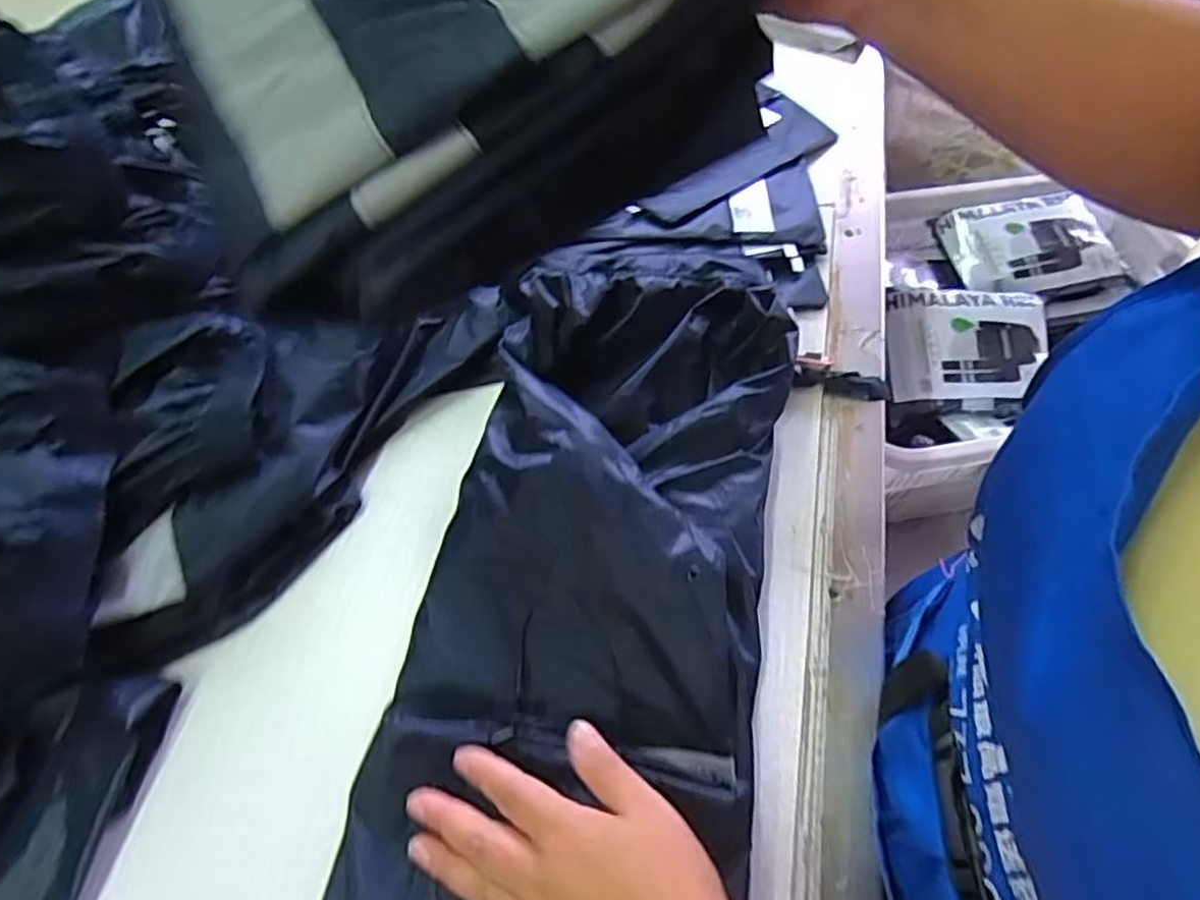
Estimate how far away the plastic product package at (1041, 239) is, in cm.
144.2
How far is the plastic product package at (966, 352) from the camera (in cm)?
131.1
